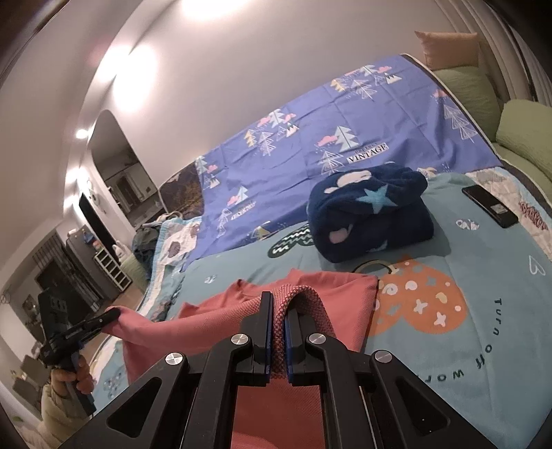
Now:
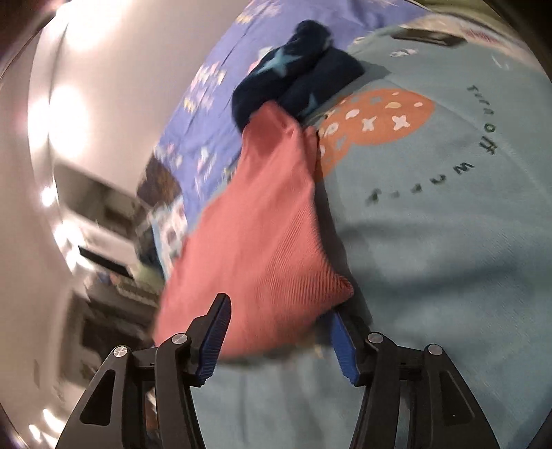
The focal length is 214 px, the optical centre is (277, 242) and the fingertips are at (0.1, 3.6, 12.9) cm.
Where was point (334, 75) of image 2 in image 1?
[410, 233]
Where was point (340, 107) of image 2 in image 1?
[403, 269]
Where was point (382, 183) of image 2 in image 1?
[411, 364]
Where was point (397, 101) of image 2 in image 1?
[446, 294]
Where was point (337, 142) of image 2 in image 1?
[391, 307]
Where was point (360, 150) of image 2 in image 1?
[406, 327]
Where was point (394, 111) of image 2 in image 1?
[441, 306]
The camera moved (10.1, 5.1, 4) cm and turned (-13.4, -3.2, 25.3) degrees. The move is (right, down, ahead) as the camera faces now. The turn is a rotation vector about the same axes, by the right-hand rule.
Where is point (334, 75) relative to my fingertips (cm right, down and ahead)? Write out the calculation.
In image 1: (410, 233)
Lens distortion: too large to triangulate
Depth by eye ≈ 20.2 cm
Right of the camera ≈ 7.1 cm
Down from the camera ≈ -21.1 cm
From the fingertips = (right, down, depth) - fingertips = (7.1, -21.1, 20.2) - (0.1, 3.6, 12.9) = (7.0, -24.7, 7.3) cm
Between the fingers? no
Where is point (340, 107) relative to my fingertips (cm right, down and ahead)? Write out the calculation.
In image 1: (403, 269)
Lens distortion: too large to triangulate
Depth by eye ≈ 19.5 cm
Right of the camera ≈ 7.0 cm
Down from the camera ≈ -14.9 cm
From the fingertips = (right, down, depth) - fingertips = (7.0, -14.9, 19.5) - (0.1, 3.6, 12.9) = (6.9, -18.5, 6.6) cm
Between the fingers? no
